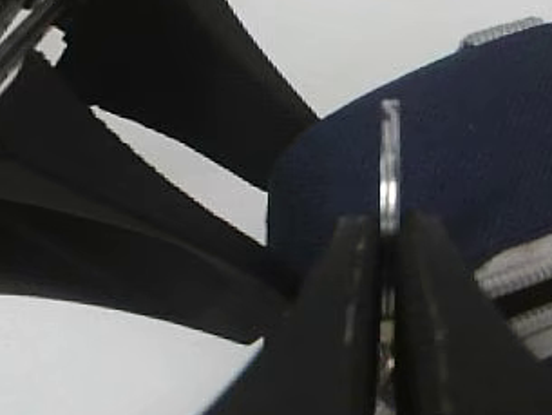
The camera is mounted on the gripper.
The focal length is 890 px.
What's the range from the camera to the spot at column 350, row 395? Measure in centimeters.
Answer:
7.9 centimeters
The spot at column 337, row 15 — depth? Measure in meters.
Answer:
0.562 meters
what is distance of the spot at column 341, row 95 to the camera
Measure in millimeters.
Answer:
518 millimeters
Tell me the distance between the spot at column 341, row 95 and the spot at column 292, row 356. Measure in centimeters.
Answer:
44.0 centimeters
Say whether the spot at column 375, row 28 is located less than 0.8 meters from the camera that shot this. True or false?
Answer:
true
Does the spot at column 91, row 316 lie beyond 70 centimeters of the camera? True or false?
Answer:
false
